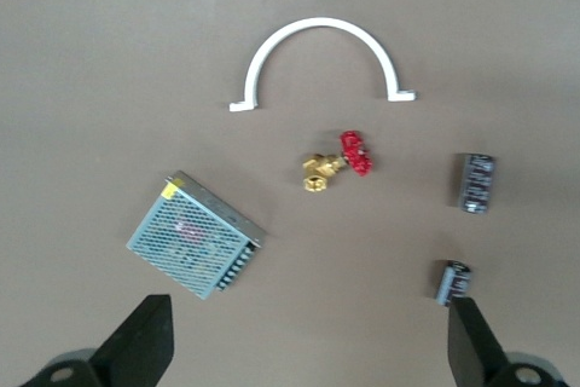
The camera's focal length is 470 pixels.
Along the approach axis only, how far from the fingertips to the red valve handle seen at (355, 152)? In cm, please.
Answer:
About 33.2 centimeters, forward only.
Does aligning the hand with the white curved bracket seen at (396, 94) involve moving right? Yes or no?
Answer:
Yes.
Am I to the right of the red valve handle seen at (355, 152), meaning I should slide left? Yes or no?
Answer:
No.
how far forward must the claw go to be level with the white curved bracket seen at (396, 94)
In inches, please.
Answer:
About 13.4 inches along the axis.
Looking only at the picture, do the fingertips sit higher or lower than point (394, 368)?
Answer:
The fingertips are higher in the picture.
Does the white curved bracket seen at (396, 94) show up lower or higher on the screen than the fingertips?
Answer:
In the image, the white curved bracket seen at (396, 94) appears higher than the fingertips.
